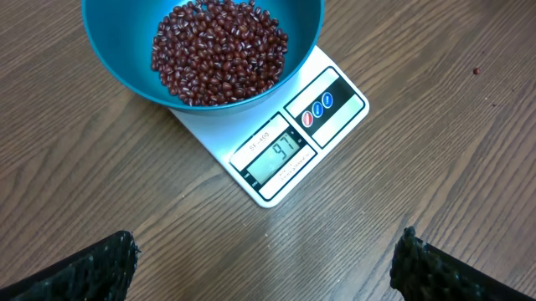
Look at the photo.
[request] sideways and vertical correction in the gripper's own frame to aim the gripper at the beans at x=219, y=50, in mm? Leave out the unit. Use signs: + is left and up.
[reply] 43, 47
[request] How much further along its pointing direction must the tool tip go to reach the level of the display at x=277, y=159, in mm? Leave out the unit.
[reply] 156
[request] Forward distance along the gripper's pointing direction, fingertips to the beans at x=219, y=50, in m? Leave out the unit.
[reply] 0.181
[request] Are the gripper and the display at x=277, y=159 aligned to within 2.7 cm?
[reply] no
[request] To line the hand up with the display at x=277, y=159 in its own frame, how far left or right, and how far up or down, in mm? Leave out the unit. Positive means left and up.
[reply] -8, -48
